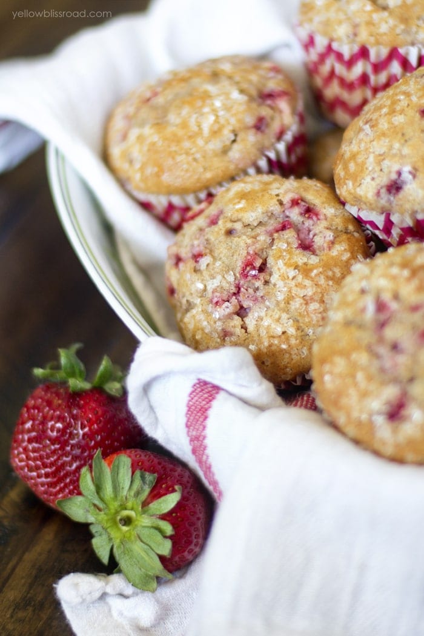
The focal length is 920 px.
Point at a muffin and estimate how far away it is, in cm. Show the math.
Position in the image: (263, 270)
Edges: (208, 348), (320, 182)
Span in the image = sqrt((320 - 208)**2 + (348 - 182)**2) = 200 px
True span ~ 6.4 cm
Depth = focal length * true span / span in the image = 920 * 6.4 / 200 = 29.4 cm
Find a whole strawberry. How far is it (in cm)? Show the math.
Position in the image: (69, 425)
Edges: (30, 487), (111, 361)
Span in the image = sqrt((111 - 30)**2 + (487 - 361)**2) = 150 px
True span ~ 4.9 cm
Depth = focal length * true span / span in the image = 920 * 4.9 / 150 = 30.1 cm
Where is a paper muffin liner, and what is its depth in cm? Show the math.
Position in the image: (267, 164)
Edges: (152, 214), (305, 142)
Span in the image = sqrt((305 - 152)**2 + (214 - 142)**2) = 169 px
True span ~ 6.2 cm
Depth = focal length * true span / span in the image = 920 * 6.2 / 169 = 33.8 cm
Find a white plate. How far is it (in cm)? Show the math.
Position in the image: (96, 243)
Edges: (48, 144), (143, 339)
Span in the image = sqrt((143 - 48)**2 + (339 - 144)**2) = 217 px
True span ~ 8.0 cm
Depth = focal length * true span / span in the image = 920 * 8.0 / 217 = 33.9 cm
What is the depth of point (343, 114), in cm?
34.7
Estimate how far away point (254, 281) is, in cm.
29.1
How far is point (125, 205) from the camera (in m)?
0.343
